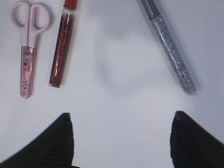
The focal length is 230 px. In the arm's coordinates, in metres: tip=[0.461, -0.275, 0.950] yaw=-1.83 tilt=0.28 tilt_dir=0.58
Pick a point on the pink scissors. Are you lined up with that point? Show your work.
Pink scissors: at (29, 46)
Spot straight below the gripper: (145, 61)
Gap right in the image ≈ -0.145 m
Gap up in the image ≈ 0.014 m
Image right, in the arm's axes = (cos(yaw), sin(yaw)) = (cos(-1.83), sin(-1.83)) = (-0.256, -0.967)
Image up, in the arm's axes = (-sin(yaw), cos(yaw)) = (0.967, -0.256)
Move = gap right * image right + gap up * image up = -0.145 * (-0.256, -0.967) + 0.014 * (0.967, -0.256) = (0.051, 0.137) m
Target = tip + move = (0.461, -0.275) + (0.051, 0.137) = (0.512, -0.138) m
Distance to move = sqrt(0.051^2 + 0.137^2) = 0.146 m
Lined up (within 0.02 m)? 0.146 >= 0.02, so no
